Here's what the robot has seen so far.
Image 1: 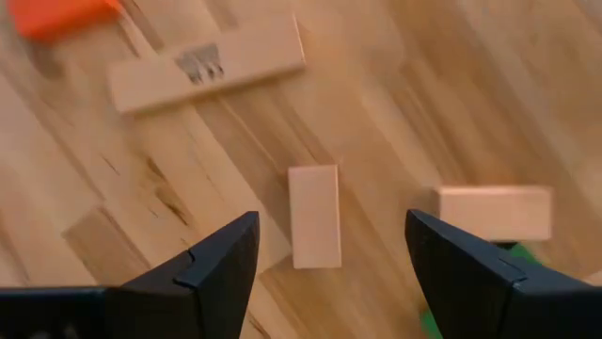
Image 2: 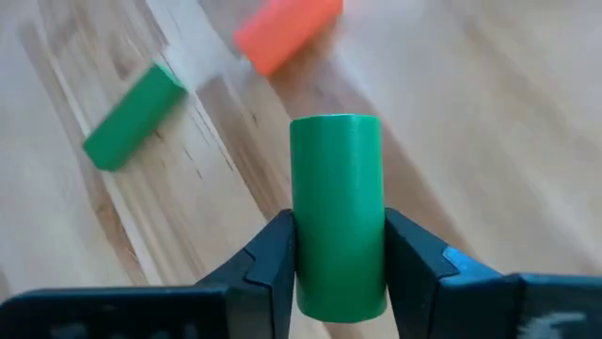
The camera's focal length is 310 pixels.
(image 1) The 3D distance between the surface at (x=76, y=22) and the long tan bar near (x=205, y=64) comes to 3 inches.
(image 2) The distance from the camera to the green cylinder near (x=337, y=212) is 3 inches.
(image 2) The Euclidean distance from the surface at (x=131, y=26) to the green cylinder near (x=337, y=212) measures 9 inches.
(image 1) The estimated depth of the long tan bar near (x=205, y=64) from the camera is 7 inches.
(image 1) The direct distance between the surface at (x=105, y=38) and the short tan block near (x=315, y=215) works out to 7 inches.
